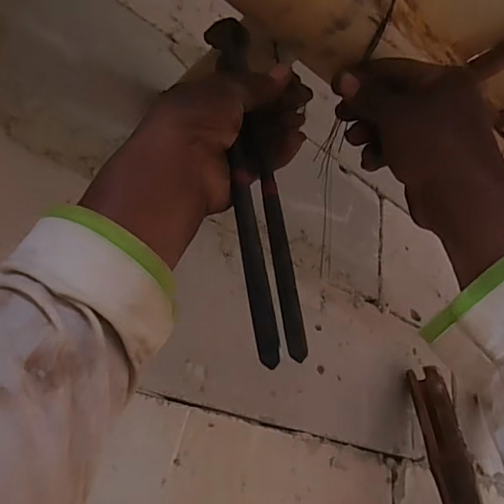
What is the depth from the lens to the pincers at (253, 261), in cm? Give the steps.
Edge pixels: (226, 17), (291, 357)
Actual size across the line of sight ≈ 22.1 cm
Apparent size = √((291 − 226)² + (357 − 17)²) = 346 px
Focal length ≈ 490 px
Depth = focal length × actual size / apparent size = 490 × 22.1 / 346 = 31.3 cm
